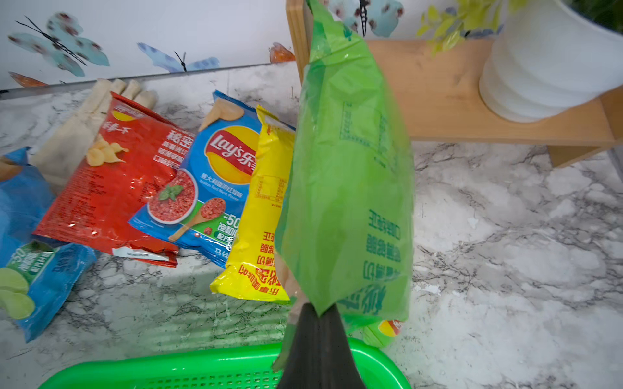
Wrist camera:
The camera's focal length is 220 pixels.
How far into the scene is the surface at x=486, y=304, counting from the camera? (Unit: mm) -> 280 millimetres
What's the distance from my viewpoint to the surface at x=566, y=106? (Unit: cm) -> 22.2 centimetres
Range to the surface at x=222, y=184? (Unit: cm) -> 27.2 centimetres
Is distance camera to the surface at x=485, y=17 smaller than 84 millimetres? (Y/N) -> N
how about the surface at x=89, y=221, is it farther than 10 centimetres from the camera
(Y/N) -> Y
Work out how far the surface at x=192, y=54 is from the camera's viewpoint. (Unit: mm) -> 412 millimetres
